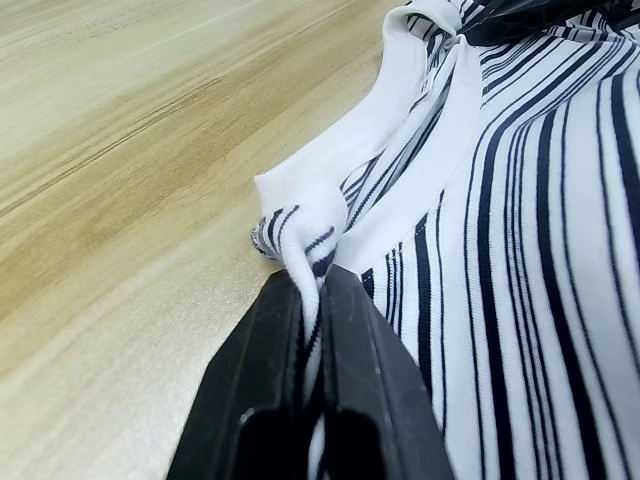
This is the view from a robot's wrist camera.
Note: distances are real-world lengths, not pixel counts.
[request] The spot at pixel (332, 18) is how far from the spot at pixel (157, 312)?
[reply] 24.6 cm
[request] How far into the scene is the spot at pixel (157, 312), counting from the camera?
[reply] 9.6 cm
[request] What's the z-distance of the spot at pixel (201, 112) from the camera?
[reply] 16.0 cm
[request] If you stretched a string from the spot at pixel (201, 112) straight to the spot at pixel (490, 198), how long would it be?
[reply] 14.5 cm
